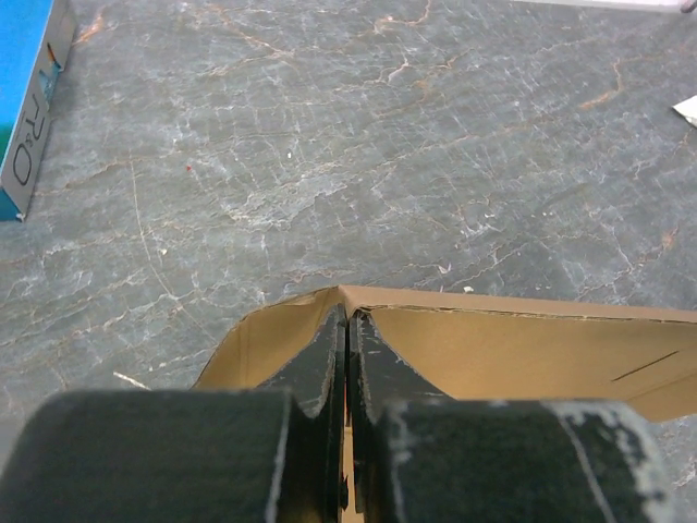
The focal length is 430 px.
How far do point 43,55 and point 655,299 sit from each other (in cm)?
52.4

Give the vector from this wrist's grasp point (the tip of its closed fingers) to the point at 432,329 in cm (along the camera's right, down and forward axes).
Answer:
(3.1, 0.5, 1.0)

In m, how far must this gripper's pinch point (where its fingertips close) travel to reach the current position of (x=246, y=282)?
0.171

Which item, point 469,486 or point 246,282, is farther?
point 246,282

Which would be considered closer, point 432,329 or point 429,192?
point 432,329

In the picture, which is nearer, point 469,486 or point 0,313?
point 469,486

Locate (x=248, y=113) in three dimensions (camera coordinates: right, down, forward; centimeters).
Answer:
(-9.0, -12.6, 36.1)

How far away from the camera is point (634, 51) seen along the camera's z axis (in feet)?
1.746

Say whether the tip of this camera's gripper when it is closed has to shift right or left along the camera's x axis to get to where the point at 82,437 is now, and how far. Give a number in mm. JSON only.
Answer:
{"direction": "left", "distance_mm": 18}

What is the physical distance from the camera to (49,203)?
0.294 m

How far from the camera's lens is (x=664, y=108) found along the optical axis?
498 millimetres

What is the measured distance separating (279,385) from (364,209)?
275 millimetres

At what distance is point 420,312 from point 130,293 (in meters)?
0.218

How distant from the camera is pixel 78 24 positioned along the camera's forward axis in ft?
1.178

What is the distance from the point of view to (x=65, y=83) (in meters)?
0.333

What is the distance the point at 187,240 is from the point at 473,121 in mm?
288

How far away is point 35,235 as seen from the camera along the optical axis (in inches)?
11.13

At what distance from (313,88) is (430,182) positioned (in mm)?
137

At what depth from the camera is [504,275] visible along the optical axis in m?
0.354

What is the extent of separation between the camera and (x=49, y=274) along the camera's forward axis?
0.275m

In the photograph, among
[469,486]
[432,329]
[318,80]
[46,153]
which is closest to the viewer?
[469,486]

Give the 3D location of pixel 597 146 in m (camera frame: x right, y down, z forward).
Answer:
(0.254, -0.122, 0.444)

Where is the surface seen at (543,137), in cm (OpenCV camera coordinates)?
(19.1, -12.6, 43.0)

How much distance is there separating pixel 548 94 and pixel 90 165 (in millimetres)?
444

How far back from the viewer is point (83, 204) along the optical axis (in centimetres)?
29.8

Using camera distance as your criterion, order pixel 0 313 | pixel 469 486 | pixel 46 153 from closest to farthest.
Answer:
1. pixel 469 486
2. pixel 0 313
3. pixel 46 153

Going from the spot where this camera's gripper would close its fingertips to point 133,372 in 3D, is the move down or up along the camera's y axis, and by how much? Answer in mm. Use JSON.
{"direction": "down", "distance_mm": 49}
